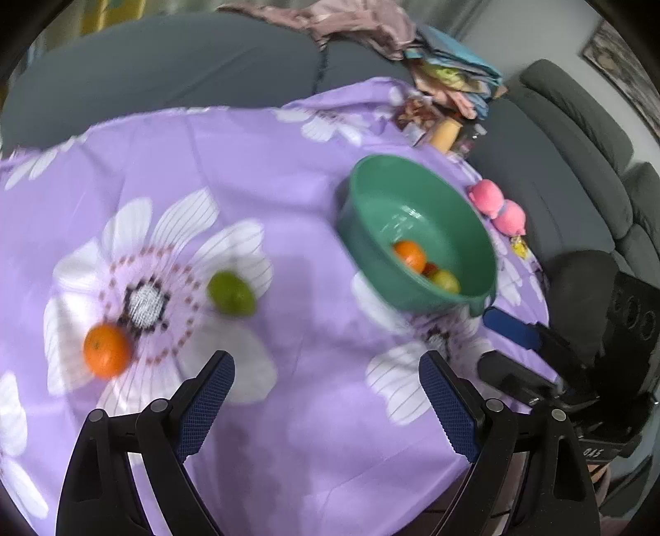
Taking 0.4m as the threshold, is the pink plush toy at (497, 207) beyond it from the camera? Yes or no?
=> Yes.
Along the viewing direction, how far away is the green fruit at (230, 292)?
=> Roughly 0.188m.
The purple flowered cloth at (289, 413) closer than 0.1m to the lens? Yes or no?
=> No.
